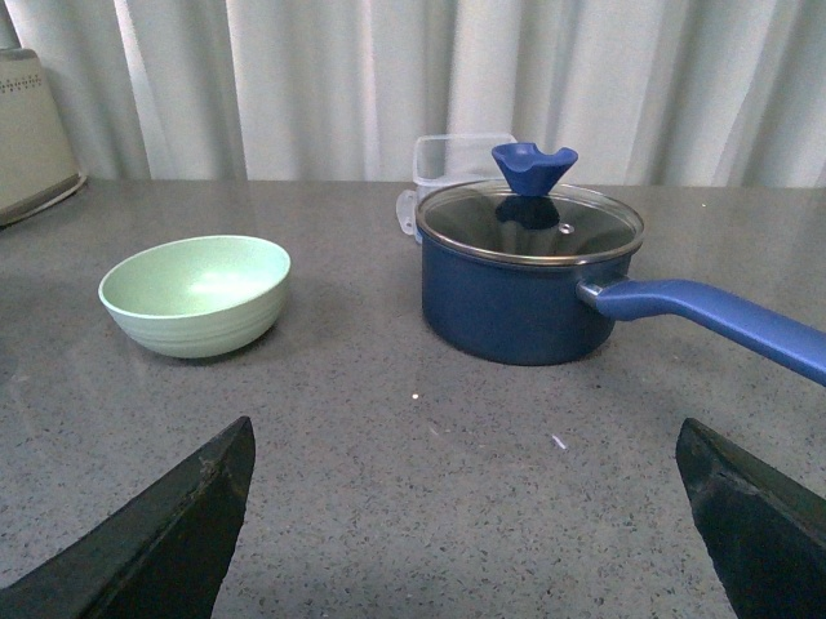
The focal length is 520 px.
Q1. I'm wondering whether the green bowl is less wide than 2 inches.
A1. no

